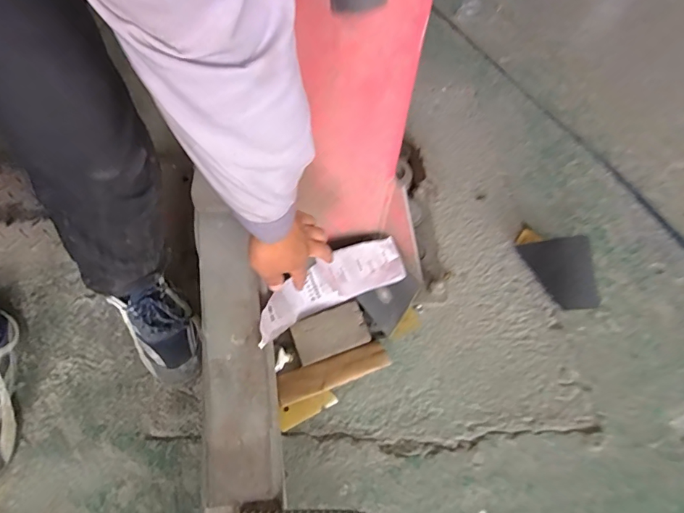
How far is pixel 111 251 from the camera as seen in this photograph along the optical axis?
0.601 meters

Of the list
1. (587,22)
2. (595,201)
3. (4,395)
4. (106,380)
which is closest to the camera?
(4,395)

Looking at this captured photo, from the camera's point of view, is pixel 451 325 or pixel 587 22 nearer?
pixel 451 325

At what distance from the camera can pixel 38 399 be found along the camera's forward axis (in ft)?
2.289

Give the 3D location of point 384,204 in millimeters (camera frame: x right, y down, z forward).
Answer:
(73, -90, 766)

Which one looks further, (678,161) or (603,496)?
(678,161)

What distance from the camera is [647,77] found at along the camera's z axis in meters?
1.277

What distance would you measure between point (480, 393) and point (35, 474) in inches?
27.41

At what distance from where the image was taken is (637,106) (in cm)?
126.2

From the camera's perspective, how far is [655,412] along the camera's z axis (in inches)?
29.49

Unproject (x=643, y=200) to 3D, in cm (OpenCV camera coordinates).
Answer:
(69.5, -13.0, 102.0)

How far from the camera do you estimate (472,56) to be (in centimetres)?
136.1

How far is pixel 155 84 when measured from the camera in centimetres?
29.8

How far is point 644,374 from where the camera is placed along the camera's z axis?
79.4cm

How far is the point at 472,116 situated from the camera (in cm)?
119.1

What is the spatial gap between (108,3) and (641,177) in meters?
1.194

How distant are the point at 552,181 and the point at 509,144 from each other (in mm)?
147

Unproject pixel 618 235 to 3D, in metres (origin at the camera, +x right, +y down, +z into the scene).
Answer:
(0.595, -0.044, 0.952)

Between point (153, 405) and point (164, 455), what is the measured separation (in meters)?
0.082

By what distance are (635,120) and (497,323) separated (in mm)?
815

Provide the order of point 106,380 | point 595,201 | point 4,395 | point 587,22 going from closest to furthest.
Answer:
point 4,395
point 106,380
point 595,201
point 587,22

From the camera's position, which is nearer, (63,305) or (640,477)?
(640,477)

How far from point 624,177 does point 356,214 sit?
742 millimetres
